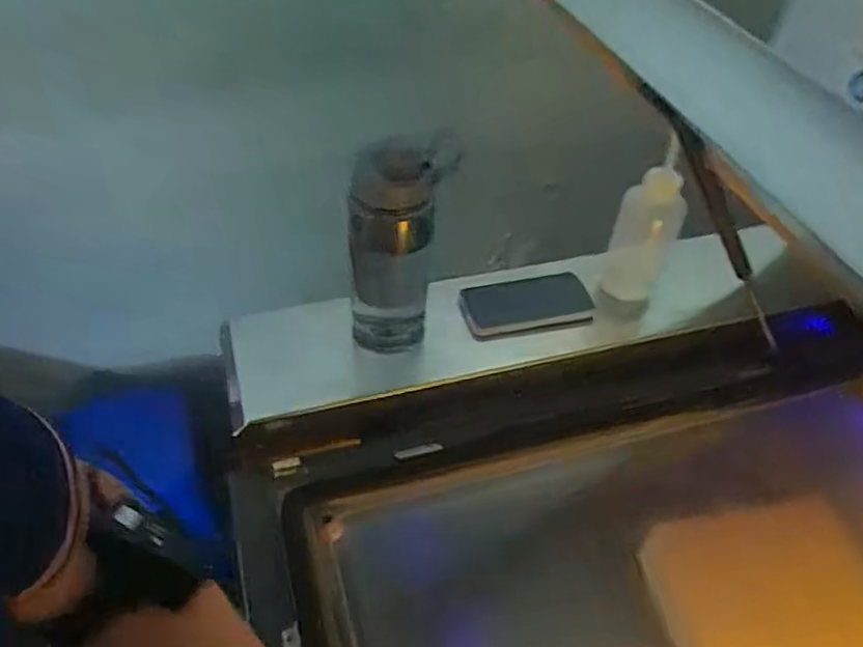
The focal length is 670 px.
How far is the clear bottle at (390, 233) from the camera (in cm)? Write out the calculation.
Edges: (390, 139), (390, 353)
Actual size across the view ≈ 23.0 cm
Size in the image = 353 − 139 = 214 px
Depth = focal length × actual size ÷ size in the image = 670 × 23.0 ÷ 214 = 72.0 cm
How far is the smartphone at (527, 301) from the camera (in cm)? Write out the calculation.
Edges: (462, 316), (589, 293)
Actual size across the view ≈ 16.1 cm
Size in the image = √((589 − 462)² + (316 − 293)²) = 129 px
Depth = focal length × actual size ÷ size in the image = 670 × 16.1 ÷ 129 = 83.6 cm
